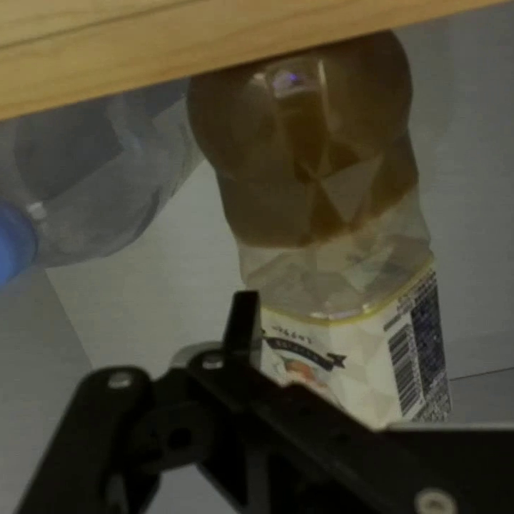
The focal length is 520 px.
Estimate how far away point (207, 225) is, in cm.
45.3
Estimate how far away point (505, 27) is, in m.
0.387
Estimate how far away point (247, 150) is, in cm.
15.2
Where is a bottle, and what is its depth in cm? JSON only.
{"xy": [297, 115], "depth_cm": 14.3}
